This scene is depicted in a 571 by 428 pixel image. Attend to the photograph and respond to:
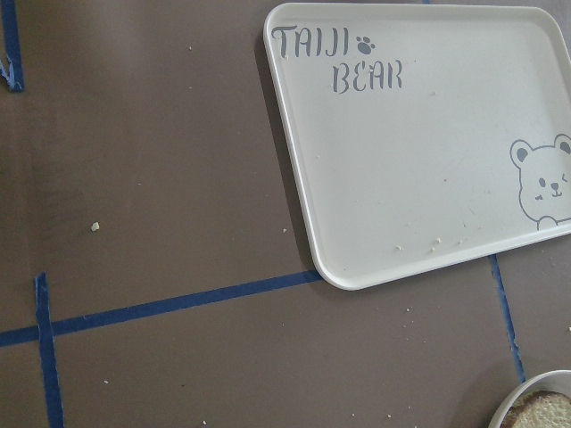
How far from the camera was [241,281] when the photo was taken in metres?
0.335

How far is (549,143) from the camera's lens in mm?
472

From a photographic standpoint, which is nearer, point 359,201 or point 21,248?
point 21,248

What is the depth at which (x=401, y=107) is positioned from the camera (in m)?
0.414

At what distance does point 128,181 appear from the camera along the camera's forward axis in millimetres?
320

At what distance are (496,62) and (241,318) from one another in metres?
0.396

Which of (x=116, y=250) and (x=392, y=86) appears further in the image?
(x=392, y=86)

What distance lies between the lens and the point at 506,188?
17.31 inches

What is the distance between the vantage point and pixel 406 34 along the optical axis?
43.1cm

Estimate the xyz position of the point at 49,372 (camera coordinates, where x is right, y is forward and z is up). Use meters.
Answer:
(-0.162, 0.283, -0.107)

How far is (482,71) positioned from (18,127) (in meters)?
0.449

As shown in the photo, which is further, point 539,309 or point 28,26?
point 539,309

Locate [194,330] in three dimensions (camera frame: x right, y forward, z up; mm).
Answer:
(-70, 318, -87)

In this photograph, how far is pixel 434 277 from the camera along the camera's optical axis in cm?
39.5

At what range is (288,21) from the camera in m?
0.388

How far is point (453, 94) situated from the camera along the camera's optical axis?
437 mm

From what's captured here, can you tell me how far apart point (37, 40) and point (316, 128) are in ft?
0.766

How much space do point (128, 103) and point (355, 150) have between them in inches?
7.92

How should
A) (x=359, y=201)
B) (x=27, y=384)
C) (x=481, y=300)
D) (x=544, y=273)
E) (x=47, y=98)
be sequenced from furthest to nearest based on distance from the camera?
1. (x=544, y=273)
2. (x=481, y=300)
3. (x=359, y=201)
4. (x=47, y=98)
5. (x=27, y=384)

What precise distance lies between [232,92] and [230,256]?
142 millimetres

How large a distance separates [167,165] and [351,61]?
0.673 feet

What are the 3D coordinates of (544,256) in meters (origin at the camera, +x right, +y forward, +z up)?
(0.276, 0.442, -0.043)

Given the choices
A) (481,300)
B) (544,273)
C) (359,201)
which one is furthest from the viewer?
(544,273)
